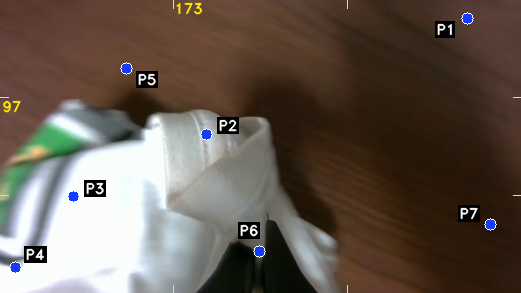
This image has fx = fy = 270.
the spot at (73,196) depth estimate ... 12.6 centimetres
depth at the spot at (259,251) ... 7.5 centimetres
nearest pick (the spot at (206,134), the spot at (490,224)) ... The spot at (206,134)
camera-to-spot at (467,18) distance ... 21.8 centimetres
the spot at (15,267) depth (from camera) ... 12.9 centimetres
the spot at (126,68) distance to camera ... 19.4 centimetres
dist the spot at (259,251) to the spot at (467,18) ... 26.1 centimetres
